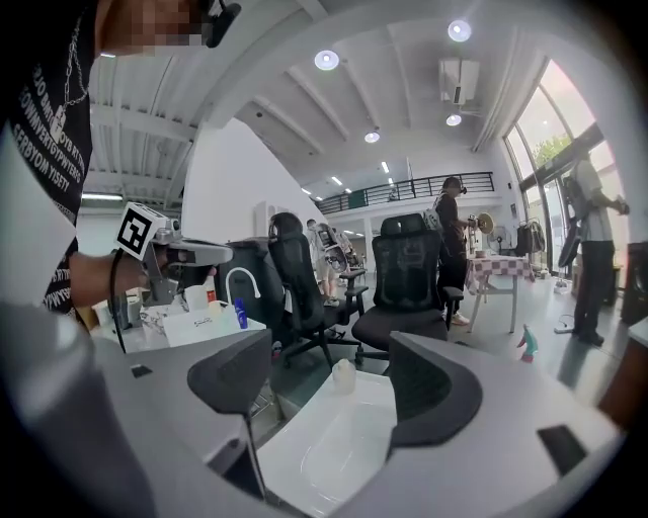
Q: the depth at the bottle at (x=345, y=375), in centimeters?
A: It's about 36.7 cm away.
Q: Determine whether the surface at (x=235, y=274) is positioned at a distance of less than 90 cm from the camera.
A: Nope.
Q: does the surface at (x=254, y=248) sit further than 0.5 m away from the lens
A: Yep.
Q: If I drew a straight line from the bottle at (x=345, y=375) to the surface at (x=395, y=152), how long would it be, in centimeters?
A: Roughly 745.8 cm.
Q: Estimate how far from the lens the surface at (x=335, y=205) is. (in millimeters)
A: About 6804 mm.
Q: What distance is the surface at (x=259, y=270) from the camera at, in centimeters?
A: Maybe 121.2 cm.
